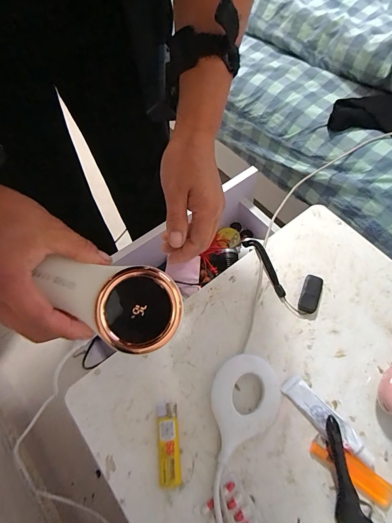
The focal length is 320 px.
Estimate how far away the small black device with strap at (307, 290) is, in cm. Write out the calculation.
Endpoints: (241, 243), (322, 291)
Actual size ≈ 14.0 cm
Size in the image = sqrt((322 - 241)^2 + (291 - 243)^2) = 94 px
Distance = focal length * actual size / size in the image = 320 * 14.0 / 94 = 47.7 cm
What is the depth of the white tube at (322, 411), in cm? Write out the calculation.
Endpoints: (284, 382), (373, 467)
Actual size ≈ 14.1 cm
Size in the image = sqrt((373 - 284)^2 + (467 - 382)^2) = 123 px
Distance = focal length * actual size / size in the image = 320 * 14.1 / 123 = 36.7 cm
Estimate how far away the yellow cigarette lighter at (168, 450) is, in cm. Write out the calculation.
Endpoints: (166, 402), (171, 488)
Actual size ≈ 9.6 cm
Size in the image = sqrt((171 - 166)^2 + (488 - 402)^2) = 86 px
Distance = focal length * actual size / size in the image = 320 * 9.6 / 86 = 35.7 cm
